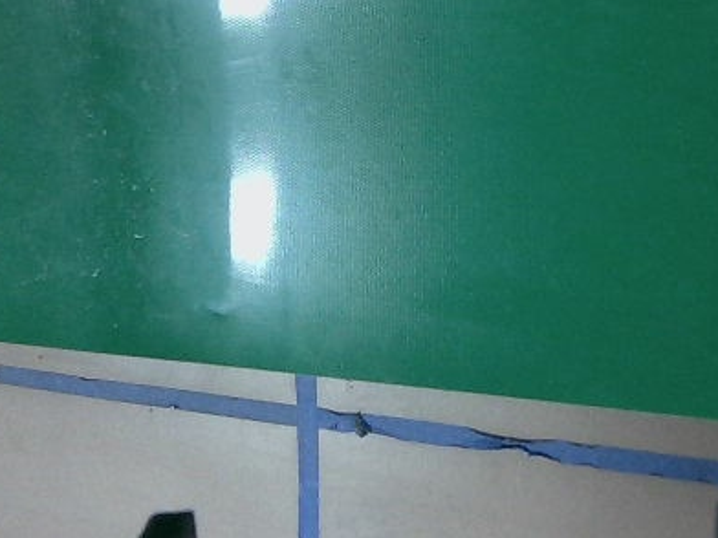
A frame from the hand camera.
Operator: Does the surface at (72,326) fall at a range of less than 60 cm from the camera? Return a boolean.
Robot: true
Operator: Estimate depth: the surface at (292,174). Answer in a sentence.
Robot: The distance between the lens and the surface at (292,174) is 28.0 cm.
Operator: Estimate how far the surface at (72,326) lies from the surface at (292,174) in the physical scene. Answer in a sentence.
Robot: The straight-line distance between the surface at (292,174) and the surface at (72,326) is 11.1 cm.
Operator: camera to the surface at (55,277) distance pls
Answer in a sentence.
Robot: The surface at (55,277) sits 32.5 cm from the camera.
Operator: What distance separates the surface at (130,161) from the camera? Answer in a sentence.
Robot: In this image, the depth of the surface at (130,161) is roughly 30.2 cm.
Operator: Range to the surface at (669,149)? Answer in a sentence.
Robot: The z-distance from the camera to the surface at (669,149) is 23.6 cm.
